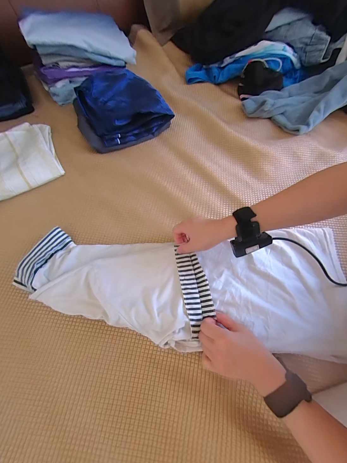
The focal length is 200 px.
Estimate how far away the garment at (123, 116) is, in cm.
58.4
